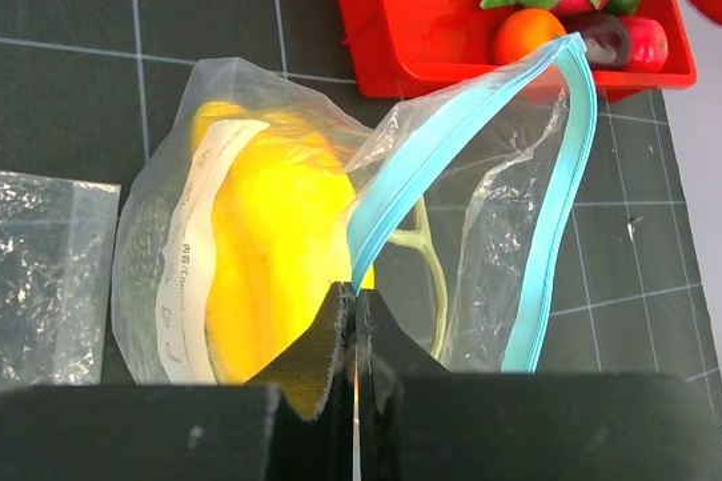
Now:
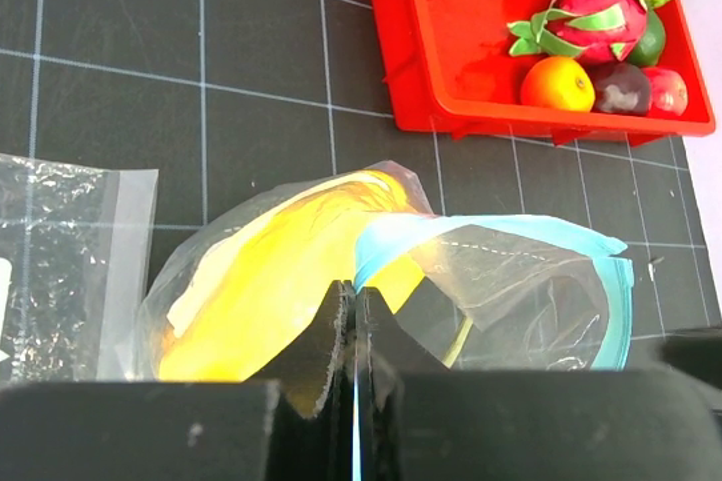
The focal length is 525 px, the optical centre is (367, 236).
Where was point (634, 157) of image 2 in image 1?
[613, 113]
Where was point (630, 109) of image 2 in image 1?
[609, 63]
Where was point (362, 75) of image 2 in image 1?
[321, 37]
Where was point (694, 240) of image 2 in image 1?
[673, 196]
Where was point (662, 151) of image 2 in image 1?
[641, 105]
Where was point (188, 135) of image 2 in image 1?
[125, 115]
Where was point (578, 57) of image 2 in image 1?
[554, 9]
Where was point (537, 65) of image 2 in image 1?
[510, 19]
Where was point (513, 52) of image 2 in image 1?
[484, 5]
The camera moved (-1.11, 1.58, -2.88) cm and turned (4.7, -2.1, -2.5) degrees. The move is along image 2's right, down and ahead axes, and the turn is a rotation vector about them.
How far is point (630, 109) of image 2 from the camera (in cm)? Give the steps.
Same point in image 1: (609, 63)
Lens distortion: small
Without the rotation = (609, 63) rotated by (-4.7, 2.1, 2.5) degrees = (633, 118)
Parallax in y = 118 - 109 = 9 px, too small to triangulate
Depth ~ 55.7 cm
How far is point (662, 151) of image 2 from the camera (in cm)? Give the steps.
Same point in image 1: (641, 105)
Lens distortion: small
Without the rotation = (641, 105) rotated by (-4.7, 2.1, 2.5) degrees = (666, 160)
Parallax in y = 160 - 151 = 9 px, too small to triangulate
Depth ~ 69.8 cm
